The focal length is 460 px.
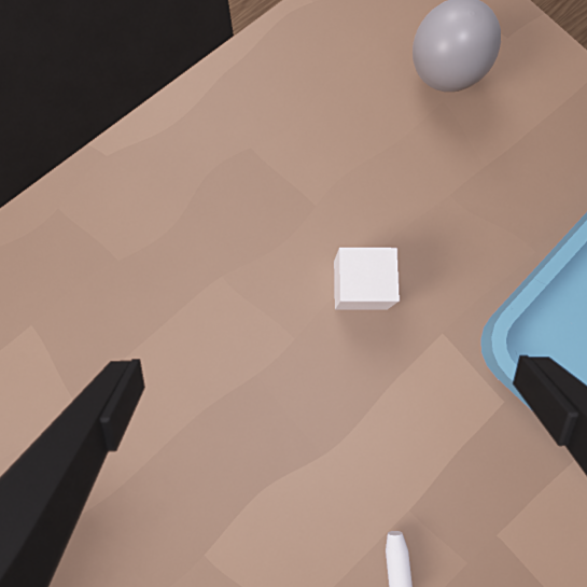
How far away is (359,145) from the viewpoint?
24.6 cm

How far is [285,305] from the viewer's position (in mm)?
228

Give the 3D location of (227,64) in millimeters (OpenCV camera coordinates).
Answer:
(-37, -128, 254)

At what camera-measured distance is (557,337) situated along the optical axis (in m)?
0.224

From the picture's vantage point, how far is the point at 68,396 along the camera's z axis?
0.218m

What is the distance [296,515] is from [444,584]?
7.2 cm

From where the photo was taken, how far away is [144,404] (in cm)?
21.8

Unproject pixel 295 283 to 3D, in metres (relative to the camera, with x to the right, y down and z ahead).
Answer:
(0.001, -0.005, 0.230)

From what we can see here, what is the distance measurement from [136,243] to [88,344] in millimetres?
55

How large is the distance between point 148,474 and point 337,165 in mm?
181

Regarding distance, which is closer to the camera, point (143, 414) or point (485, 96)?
point (143, 414)

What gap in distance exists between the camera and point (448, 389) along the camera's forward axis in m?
0.222

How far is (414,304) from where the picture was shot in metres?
0.229

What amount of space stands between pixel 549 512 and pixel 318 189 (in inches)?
7.52

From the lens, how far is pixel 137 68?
1.862 feet

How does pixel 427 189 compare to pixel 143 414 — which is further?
pixel 427 189

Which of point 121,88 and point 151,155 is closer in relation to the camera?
point 151,155

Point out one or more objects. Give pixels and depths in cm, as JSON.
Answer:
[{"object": "block", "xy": [365, 278], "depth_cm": 20.7}, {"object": "ball", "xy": [457, 44], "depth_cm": 21.5}, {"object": "plug", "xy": [397, 563], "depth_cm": 19.7}]
